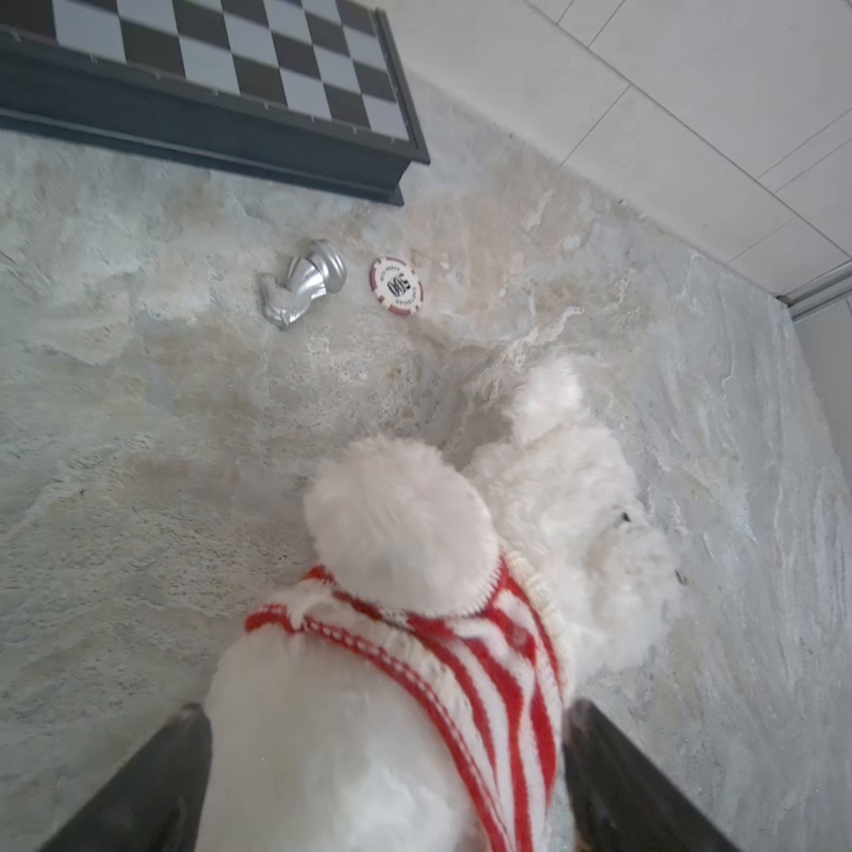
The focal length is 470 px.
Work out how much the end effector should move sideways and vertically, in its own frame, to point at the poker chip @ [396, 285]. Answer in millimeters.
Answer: right: 12 millimeters, then up: 39 millimeters
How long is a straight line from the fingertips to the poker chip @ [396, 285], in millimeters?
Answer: 274 millimeters
